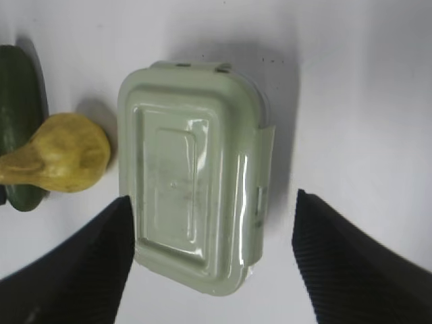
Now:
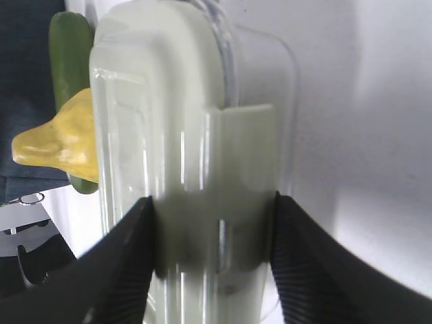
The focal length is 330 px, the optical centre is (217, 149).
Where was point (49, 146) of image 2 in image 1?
[32, 164]
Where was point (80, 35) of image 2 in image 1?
[22, 66]
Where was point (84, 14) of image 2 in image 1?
[14, 45]
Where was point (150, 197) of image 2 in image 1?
moved
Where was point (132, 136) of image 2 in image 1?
[161, 143]
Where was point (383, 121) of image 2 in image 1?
[292, 124]
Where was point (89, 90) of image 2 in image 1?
[60, 115]
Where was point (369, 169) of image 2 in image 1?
[288, 149]
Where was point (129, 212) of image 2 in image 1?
on the gripper
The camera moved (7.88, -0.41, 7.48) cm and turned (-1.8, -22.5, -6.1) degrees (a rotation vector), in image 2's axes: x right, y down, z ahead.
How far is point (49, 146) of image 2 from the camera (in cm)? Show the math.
Same point in image 1: (32, 164)
Lens distortion: small
Corrected for the turn = (32, 164) rotated by (1.8, 22.5, 6.1) degrees = (178, 141)
Disparity in x = 178 - 49 = 129 px
Pixels from centre = 178 - 217 = -39 px
Depth = (focal length * move right - pixels from centre * move ahead) / disparity = (330 * 7.88 - (-39) * 7.48) / 129 = (2600.4 - (-291.72)) / 129 = 2892.12 / 129 = 22.4 cm
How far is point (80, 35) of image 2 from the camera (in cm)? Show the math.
Same point in image 1: (22, 66)
Lens distortion: small
Corrected for the turn = (22, 66) rotated by (1.8, 22.5, 6.1) degrees = (178, 55)
Disparity in x = 178 - 80 = 98 px
Pixels from centre = 178 - 217 = -39 px
Depth = (focal length * move right - pixels from centre * move ahead) / disparity = (330 * 7.88 - (-39) * 7.48) / 98 = (2600.4 - (-291.72)) / 98 = 2892.12 / 98 = 29.5 cm
